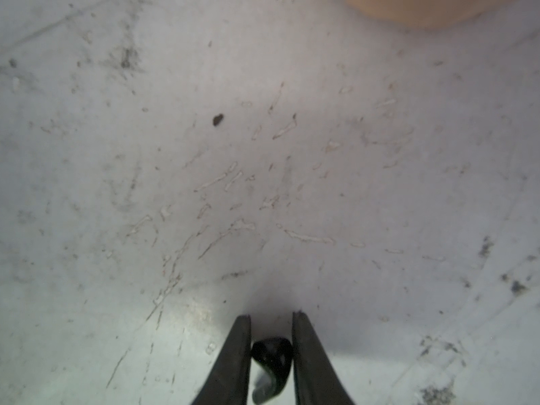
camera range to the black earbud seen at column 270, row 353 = 8.9 cm
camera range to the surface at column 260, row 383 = 9.7 cm
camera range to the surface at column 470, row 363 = 10.0 cm
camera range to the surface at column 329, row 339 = 10.0 cm
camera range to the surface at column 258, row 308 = 9.8 cm
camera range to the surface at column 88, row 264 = 9.5 cm
